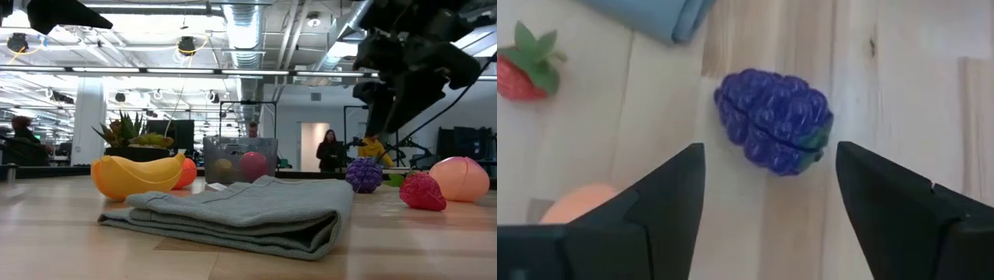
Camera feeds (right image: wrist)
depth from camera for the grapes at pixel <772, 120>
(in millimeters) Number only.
150
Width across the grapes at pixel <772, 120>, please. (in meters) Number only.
0.063
